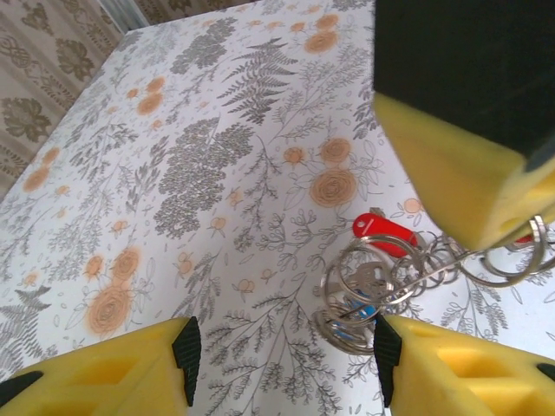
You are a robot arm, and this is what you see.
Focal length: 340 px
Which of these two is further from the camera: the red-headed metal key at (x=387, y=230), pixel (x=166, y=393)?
red-headed metal key at (x=387, y=230)

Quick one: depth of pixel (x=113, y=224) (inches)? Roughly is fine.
14

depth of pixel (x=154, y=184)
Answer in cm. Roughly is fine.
36

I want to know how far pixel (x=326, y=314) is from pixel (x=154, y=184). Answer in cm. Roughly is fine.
23

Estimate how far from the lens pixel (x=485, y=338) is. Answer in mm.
193

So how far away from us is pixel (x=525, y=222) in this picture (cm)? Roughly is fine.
7

